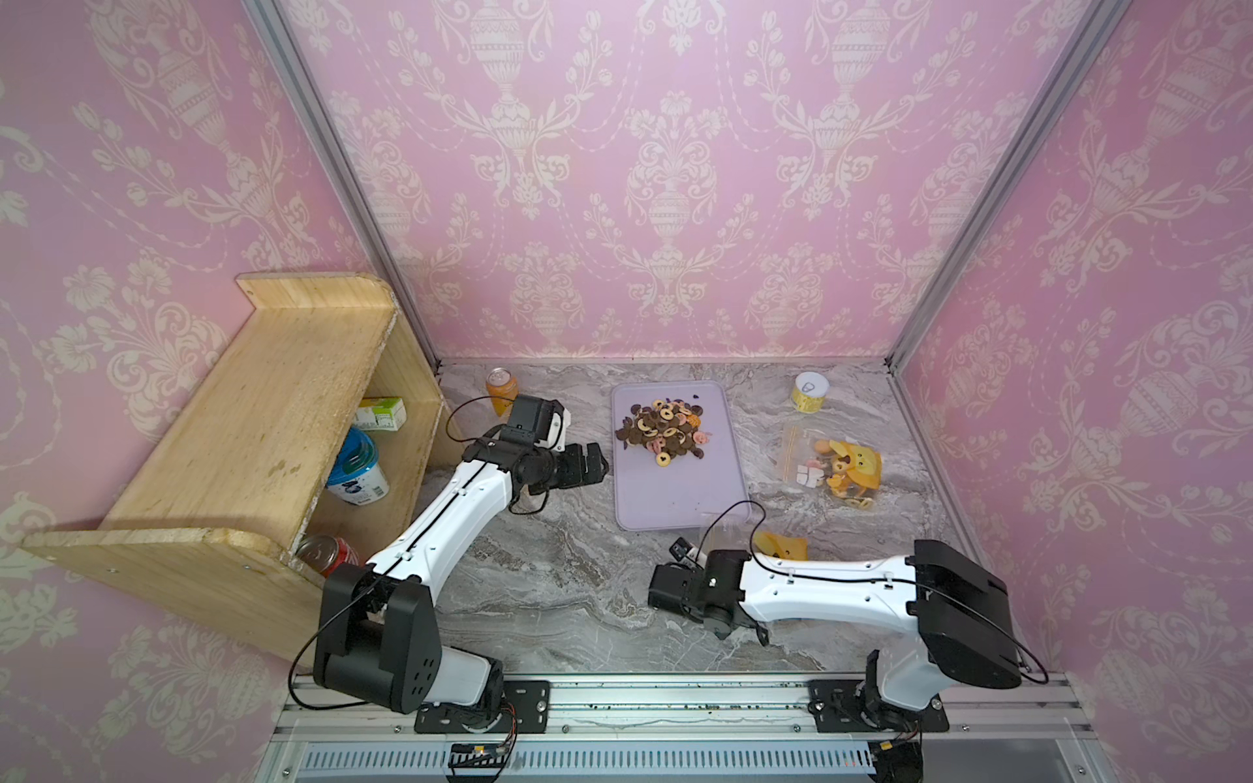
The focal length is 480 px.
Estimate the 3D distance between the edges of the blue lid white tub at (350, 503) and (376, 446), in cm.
10.2
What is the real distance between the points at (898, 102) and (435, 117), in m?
0.777
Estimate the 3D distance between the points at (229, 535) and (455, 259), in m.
0.744
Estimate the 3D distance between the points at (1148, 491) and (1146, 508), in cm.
2.4
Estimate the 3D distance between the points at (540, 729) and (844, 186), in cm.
107.0
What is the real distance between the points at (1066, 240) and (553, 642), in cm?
106.8
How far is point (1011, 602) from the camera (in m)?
0.895
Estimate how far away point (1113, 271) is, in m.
0.710
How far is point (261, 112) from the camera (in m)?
0.719
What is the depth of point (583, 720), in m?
0.746
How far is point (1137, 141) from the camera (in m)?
0.667
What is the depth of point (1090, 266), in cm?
74.4
